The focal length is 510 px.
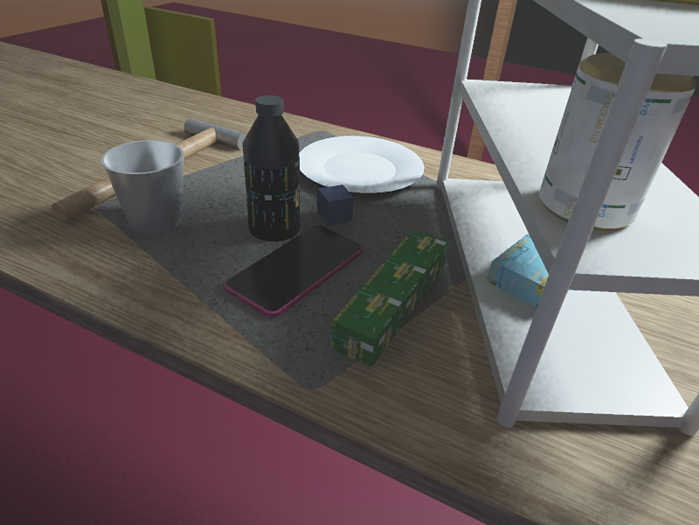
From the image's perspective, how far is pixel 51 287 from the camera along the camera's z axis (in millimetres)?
537

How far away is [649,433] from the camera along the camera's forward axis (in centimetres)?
43.1

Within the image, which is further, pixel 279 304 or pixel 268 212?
pixel 268 212

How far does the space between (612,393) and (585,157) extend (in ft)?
0.71

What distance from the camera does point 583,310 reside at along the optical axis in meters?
0.53

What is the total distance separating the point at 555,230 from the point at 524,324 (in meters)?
0.16

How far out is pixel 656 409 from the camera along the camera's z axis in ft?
1.42

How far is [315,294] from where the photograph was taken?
0.55m

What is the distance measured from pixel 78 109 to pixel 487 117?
746mm

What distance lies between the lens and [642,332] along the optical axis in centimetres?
53.1

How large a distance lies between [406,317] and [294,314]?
4.54 inches

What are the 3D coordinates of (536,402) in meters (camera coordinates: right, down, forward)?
(0.158, 0.118, 0.432)

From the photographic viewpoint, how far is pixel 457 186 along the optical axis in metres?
0.73

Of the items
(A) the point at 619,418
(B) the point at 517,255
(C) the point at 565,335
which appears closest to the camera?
(A) the point at 619,418

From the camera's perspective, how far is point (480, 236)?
0.63 m

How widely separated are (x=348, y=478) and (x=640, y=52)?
4.271ft

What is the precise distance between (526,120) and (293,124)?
1.566ft

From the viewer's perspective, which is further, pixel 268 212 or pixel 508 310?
pixel 268 212

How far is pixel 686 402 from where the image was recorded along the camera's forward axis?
1.509 ft

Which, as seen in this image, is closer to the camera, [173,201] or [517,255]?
[517,255]

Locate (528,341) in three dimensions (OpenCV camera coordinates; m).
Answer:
(0.131, 0.058, 0.374)

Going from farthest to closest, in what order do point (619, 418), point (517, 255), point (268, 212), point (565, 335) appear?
point (268, 212), point (517, 255), point (565, 335), point (619, 418)

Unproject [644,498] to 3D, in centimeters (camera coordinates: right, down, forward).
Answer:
(22.2, 17.7, 38.5)
